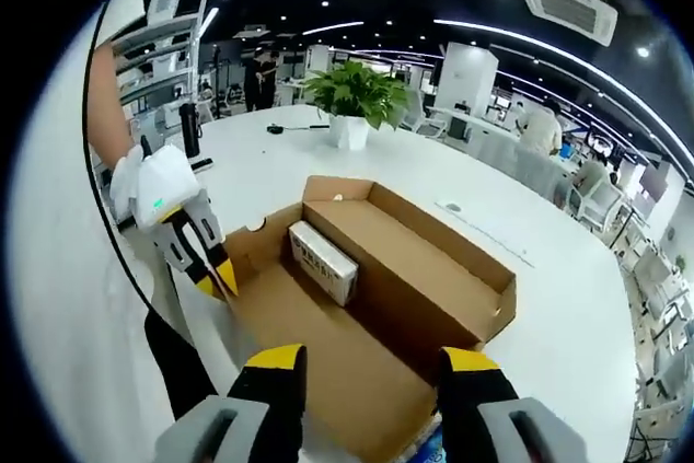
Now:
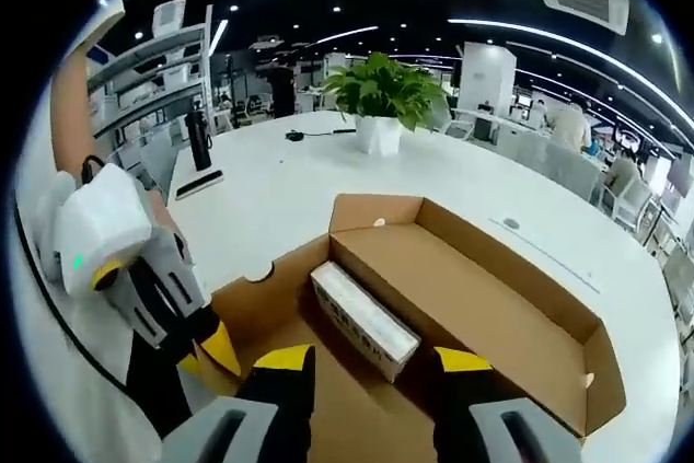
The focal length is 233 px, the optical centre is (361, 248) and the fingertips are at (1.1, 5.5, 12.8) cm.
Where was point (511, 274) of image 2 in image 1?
[441, 239]
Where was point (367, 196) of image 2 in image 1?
[330, 178]
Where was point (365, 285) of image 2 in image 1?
[325, 235]
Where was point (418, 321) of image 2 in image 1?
[361, 257]
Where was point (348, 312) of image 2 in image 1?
[313, 249]
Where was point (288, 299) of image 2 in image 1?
[272, 246]
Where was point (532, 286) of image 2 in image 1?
[456, 248]
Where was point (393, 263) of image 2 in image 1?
[344, 221]
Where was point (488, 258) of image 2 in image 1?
[424, 229]
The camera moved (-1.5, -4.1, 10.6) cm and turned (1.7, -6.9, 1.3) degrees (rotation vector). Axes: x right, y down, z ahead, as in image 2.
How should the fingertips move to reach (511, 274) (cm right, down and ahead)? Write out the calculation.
Same point in image 1: (441, 239)
Lens distortion: too large to triangulate
Estimated depth: about 23.4 cm
Right of the camera: about 17.9 cm
Down from the camera: about 3.1 cm
From the fingertips = (right, down, depth) - fingertips = (17.9, 3.1, 23.4) - (1.1, 5.5, 12.8) = (16.8, -2.4, 10.6) cm
Between the fingers? no
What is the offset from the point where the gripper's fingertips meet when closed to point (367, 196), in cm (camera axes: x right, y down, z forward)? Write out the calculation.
Same point in image 1: (330, 178)
Lens distortion: too large to triangulate
Estimated depth: about 24.0 cm
Right of the camera = (x - centre x) * depth / focal length = (367 - 361) * 24.0 / 233 = 0.6 cm
Down from the camera = (y - centre y) * depth / focal length = (196 - 248) * 24.0 / 233 = -5.4 cm
From the fingertips = (right, down, depth) - fingertips = (0.6, -5.4, 24.0) - (1.1, 5.5, 12.8) = (-0.5, -10.9, 11.2) cm
Between the fingers? no
